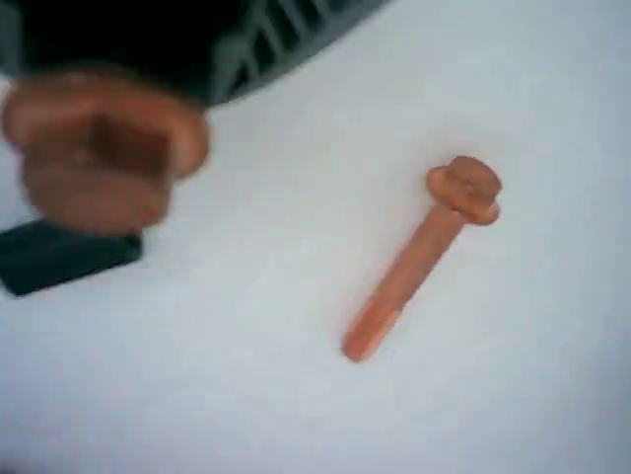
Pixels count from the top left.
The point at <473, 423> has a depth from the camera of 20.8 cm.
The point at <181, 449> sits 19.7 cm from the camera.
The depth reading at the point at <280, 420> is 20.7 cm.
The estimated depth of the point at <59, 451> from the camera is 19.6 cm.
